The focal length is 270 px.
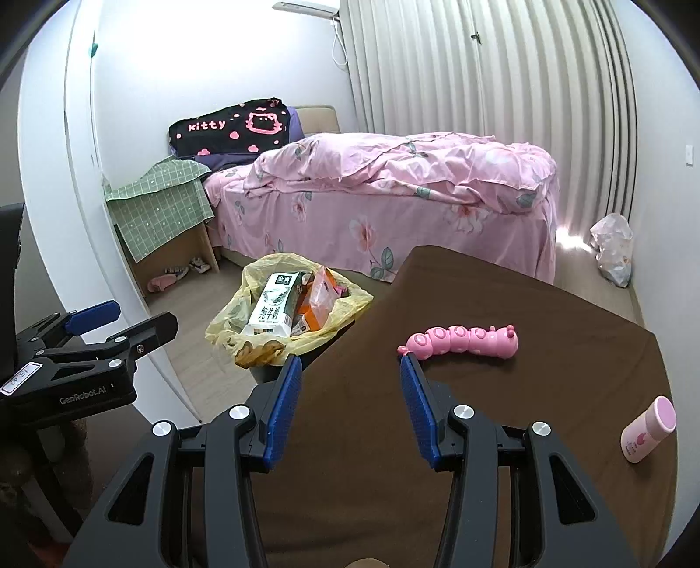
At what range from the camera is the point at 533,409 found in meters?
0.216

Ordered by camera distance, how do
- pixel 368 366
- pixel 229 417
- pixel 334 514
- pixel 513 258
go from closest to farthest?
pixel 229 417 < pixel 334 514 < pixel 368 366 < pixel 513 258

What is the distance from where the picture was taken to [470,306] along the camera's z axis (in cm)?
35.6

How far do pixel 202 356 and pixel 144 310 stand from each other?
407mm

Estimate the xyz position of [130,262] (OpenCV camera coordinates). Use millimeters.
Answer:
(-1363, -192, 1249)

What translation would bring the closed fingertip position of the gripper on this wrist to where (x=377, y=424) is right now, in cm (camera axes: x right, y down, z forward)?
(2.3, 8.3, 9.6)

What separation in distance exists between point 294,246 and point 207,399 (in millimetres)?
692

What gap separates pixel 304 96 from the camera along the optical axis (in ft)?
6.563

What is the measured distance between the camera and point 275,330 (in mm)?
368

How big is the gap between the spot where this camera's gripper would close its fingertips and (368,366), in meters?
0.160

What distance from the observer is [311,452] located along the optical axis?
20.3 cm

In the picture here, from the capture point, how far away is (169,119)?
129.4 centimetres

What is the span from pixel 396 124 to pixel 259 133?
1298mm

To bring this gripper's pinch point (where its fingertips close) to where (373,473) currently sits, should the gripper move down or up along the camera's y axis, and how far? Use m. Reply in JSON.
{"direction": "down", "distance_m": 0.111}

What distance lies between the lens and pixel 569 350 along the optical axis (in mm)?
272

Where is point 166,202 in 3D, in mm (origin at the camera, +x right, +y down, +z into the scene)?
(-1077, -532, 1245)

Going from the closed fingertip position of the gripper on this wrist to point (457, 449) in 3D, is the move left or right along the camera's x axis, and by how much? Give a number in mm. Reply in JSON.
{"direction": "right", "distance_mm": 29}

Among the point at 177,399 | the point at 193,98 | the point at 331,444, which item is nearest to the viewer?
the point at 331,444

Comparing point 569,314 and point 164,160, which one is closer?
point 569,314

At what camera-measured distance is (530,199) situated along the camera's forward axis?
39.8 cm

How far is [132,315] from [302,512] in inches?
31.25

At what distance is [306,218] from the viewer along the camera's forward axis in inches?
36.33

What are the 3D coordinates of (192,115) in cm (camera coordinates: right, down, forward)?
(-116.1, -131.4, 140.3)

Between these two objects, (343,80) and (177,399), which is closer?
(177,399)

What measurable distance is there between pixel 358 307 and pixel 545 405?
0.262 metres

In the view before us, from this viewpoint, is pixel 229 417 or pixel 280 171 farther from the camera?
pixel 280 171

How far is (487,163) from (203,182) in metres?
1.546
